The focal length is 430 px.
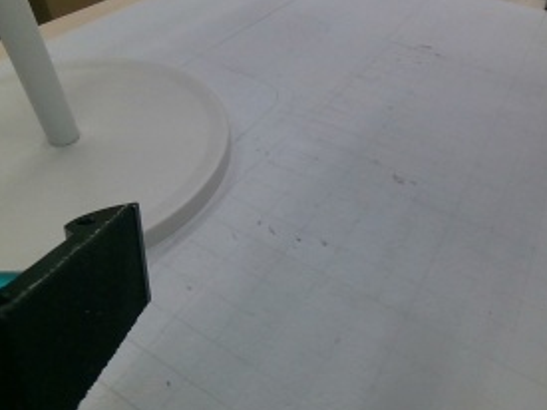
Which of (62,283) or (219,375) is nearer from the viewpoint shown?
(62,283)

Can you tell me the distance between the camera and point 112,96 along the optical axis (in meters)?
0.325

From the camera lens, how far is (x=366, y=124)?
1.061 ft

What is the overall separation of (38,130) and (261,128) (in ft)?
0.481

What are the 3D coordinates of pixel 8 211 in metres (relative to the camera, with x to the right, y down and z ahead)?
(-0.142, 0.004, 0.245)

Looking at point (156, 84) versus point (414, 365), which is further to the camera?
point (156, 84)

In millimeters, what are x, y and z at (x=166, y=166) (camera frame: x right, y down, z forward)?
(-65, -24, 271)

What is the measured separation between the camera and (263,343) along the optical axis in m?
0.200

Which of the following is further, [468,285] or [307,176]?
[307,176]

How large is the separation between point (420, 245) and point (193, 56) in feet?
0.878

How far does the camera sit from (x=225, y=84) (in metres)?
0.359

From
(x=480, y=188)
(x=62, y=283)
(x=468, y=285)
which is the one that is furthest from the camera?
(x=480, y=188)

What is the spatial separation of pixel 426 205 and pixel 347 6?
31.9cm

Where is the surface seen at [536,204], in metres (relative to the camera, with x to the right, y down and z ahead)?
(0.169, -0.001, 0.264)

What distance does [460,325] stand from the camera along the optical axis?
20.5 centimetres

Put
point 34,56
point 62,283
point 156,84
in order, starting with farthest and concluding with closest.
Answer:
point 156,84 → point 34,56 → point 62,283

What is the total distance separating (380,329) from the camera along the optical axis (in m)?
0.204

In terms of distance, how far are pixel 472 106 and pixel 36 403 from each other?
14.17 inches

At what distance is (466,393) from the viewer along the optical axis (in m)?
0.182

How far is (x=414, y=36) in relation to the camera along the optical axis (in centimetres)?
43.4

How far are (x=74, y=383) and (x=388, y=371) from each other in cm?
15.1

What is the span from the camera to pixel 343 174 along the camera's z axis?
283 mm
